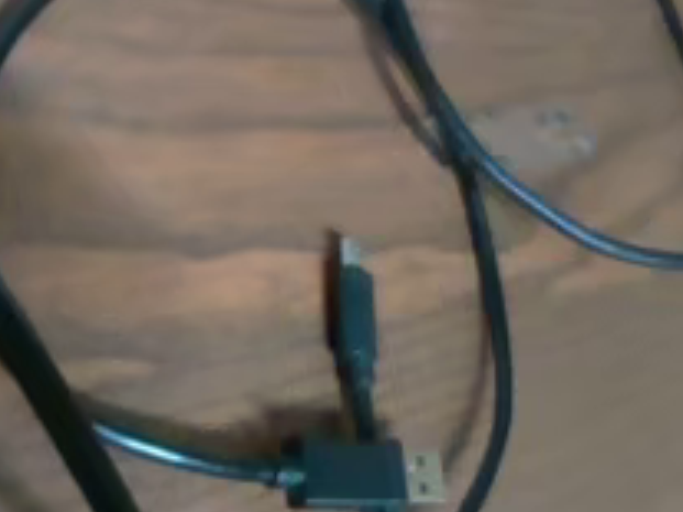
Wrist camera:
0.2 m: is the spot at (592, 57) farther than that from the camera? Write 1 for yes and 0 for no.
1
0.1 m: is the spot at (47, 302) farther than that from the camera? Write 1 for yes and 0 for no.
1
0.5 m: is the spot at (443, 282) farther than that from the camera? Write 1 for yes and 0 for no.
0
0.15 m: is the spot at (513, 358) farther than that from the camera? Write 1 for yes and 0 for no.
1
